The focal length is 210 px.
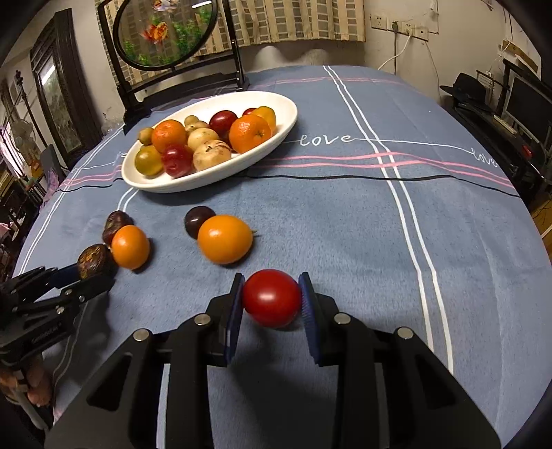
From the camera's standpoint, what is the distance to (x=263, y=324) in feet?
0.343

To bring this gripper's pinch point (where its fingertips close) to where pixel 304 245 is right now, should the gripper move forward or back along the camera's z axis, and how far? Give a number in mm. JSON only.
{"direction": "forward", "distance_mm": 26}

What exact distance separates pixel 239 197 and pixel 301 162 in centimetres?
7.5

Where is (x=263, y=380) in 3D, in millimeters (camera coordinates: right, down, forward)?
(-6, 91, 101)

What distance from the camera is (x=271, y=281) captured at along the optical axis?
0.105 m

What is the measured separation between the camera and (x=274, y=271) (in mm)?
112

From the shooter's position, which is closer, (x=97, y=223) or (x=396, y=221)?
(x=396, y=221)

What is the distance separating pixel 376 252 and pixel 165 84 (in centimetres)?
141.1

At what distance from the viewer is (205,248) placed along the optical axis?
0.143 m

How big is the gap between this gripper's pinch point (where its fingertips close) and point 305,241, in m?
0.044

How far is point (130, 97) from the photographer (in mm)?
432

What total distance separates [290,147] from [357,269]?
0.537 feet

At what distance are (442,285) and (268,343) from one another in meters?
0.128

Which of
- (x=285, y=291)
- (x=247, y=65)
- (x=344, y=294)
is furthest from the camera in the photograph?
(x=247, y=65)

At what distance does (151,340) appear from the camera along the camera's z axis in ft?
0.199

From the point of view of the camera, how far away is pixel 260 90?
16.23 inches

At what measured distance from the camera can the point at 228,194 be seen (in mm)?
203

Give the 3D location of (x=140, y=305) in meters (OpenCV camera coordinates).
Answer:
(-0.109, 0.065, 0.140)

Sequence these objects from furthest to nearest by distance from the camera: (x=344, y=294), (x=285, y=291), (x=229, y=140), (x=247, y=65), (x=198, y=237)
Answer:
(x=247, y=65)
(x=229, y=140)
(x=198, y=237)
(x=344, y=294)
(x=285, y=291)

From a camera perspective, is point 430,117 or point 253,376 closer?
point 253,376

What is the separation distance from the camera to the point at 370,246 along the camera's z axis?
0.477 feet

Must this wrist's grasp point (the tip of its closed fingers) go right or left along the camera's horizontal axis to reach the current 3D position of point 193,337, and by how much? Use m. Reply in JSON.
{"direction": "left", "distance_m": 0.030}

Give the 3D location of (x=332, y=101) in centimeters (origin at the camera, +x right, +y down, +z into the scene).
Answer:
(10.1, -21.1, 30.6)

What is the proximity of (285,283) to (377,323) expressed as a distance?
0.068 meters

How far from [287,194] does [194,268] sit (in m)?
0.102

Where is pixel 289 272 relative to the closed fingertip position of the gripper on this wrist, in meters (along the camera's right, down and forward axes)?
(0.010, -0.004, 0.015)
